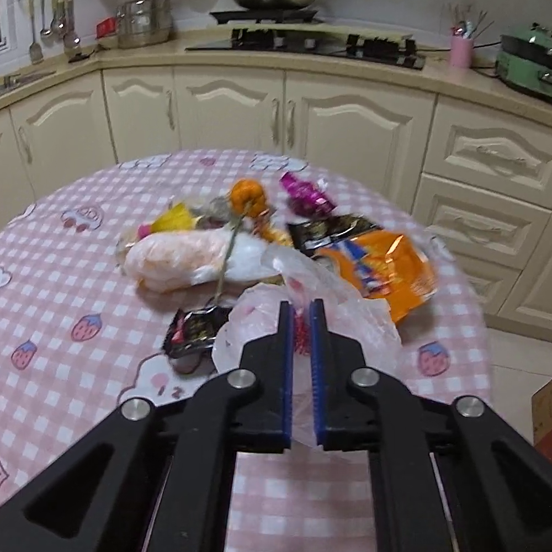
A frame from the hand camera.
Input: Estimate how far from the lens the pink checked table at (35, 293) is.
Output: I'd estimate 255 mm.
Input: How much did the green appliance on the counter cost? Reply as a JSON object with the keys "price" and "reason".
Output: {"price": null, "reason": "The photo does not show what the appliance cost."}
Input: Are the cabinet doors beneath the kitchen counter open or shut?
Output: The cabinet doors are shut.
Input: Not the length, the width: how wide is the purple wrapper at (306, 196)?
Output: 39 mm
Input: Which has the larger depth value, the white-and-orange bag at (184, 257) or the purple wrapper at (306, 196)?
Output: The purple wrapper is more distant.
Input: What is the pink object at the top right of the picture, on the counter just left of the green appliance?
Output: A pink cup holding utensils
